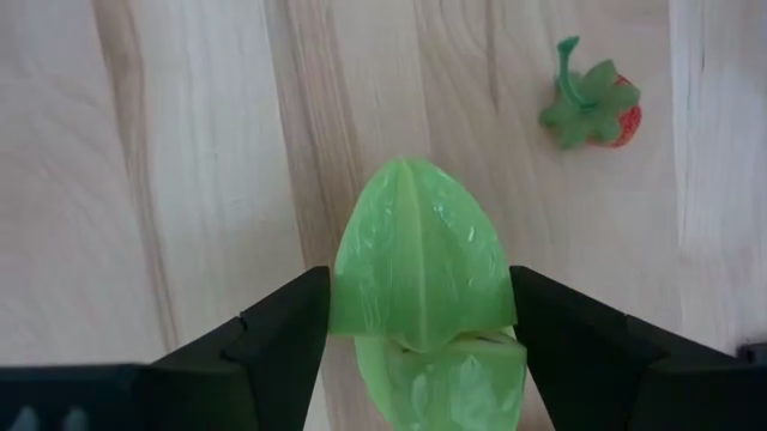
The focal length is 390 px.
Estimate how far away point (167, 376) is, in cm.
3.8
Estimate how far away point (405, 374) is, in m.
0.094
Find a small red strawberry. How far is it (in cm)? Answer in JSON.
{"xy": [595, 113], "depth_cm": 12.0}
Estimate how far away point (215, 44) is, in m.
0.115
